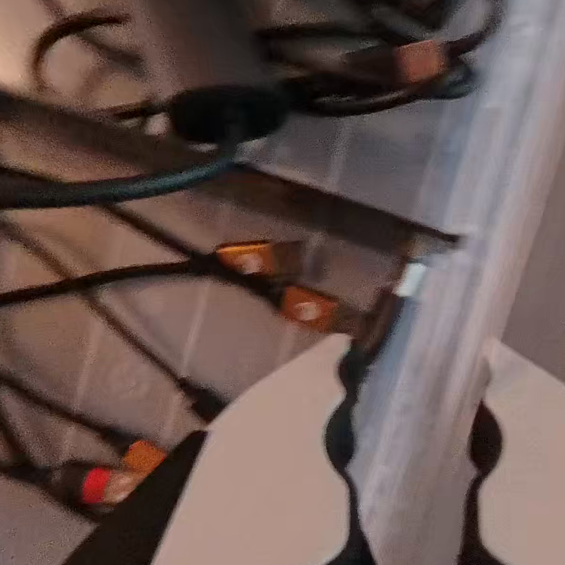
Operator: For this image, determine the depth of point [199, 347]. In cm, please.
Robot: About 21.2 cm
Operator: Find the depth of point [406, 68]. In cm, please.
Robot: About 16.8 cm
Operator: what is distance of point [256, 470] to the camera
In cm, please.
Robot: About 8.5 cm
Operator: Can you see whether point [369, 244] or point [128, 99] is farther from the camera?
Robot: Point [128, 99]
